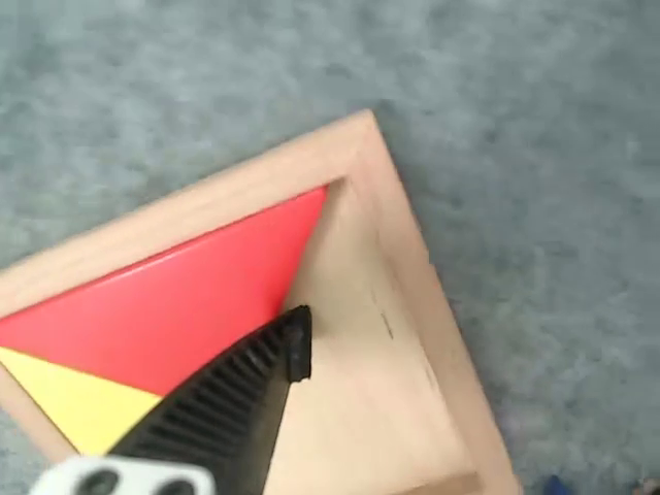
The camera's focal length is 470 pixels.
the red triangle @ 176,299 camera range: 12.2cm.
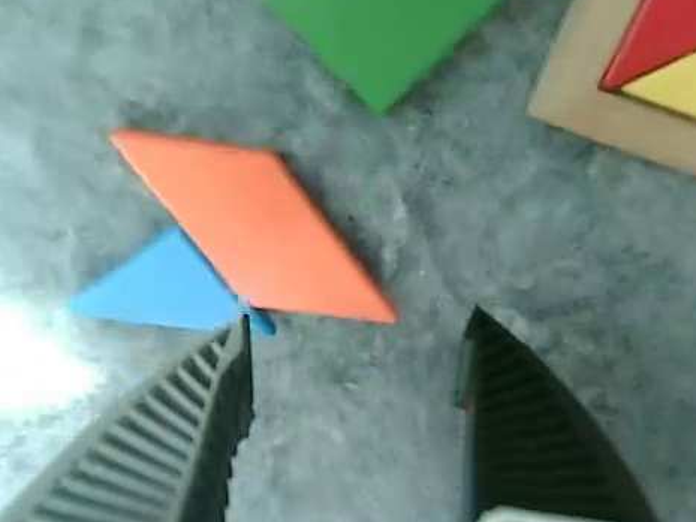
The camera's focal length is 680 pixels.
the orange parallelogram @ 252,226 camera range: 13.3cm.
